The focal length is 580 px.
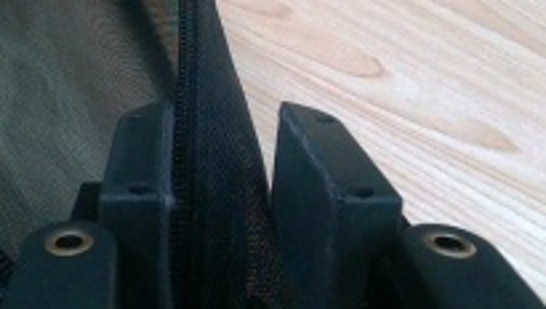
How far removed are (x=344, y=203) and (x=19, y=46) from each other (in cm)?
14.6

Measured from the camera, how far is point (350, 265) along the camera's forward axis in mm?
81

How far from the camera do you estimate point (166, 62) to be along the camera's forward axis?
17.9 cm

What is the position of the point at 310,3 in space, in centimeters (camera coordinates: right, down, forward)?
(1.4, -5.9, 23.1)

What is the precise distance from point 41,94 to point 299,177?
117mm

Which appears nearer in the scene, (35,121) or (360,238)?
(360,238)

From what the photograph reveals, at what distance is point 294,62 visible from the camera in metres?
0.213

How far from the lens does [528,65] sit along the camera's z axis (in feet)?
0.791

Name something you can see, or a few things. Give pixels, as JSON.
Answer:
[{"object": "mesh pouch", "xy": [3, 75]}]

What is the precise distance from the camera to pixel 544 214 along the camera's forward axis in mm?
204

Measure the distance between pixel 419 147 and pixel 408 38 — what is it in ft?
0.166

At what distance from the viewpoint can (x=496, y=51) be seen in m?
0.241

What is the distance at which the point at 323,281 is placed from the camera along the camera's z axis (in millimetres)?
83

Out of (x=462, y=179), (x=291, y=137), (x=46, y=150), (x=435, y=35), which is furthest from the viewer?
(x=435, y=35)

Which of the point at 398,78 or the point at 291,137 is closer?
the point at 291,137

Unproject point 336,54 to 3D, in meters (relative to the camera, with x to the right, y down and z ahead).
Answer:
(0.023, -0.037, 0.220)

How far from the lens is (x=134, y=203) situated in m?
0.074
